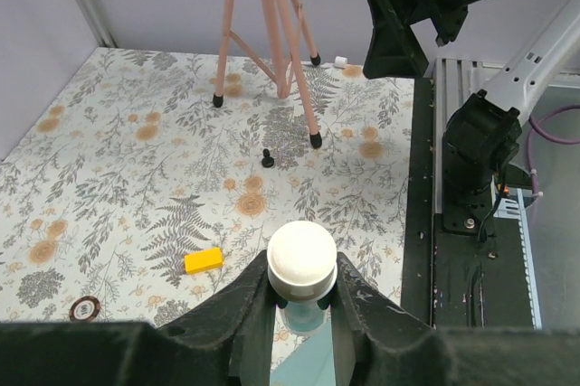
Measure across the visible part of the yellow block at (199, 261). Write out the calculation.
Real span ≈ 5.2 cm
Edges: (185, 265), (222, 256)
Span in pixels = √((222 − 185)² + (265 − 256)²) = 38 px
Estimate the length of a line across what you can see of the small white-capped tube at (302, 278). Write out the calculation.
Real span ≈ 2.0 cm
Edges: (268, 278), (336, 278)
Span in pixels = 336 − 268 = 68 px
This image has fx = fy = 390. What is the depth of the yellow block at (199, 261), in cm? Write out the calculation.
Depth = focal length × real span / span in pixels = 390 × 5.2 / 38 = 53.4 cm
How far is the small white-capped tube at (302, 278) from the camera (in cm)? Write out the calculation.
Depth = focal length × real span / span in pixels = 390 × 2.0 / 68 = 11.5 cm
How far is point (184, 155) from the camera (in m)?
0.669
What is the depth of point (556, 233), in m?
0.544
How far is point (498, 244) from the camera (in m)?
0.537
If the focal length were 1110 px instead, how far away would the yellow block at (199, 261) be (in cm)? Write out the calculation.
Depth = focal length × real span / span in pixels = 1110 × 5.2 / 38 = 151.9 cm
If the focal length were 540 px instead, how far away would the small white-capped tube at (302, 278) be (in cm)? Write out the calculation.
Depth = focal length × real span / span in pixels = 540 × 2.0 / 68 = 15.9 cm
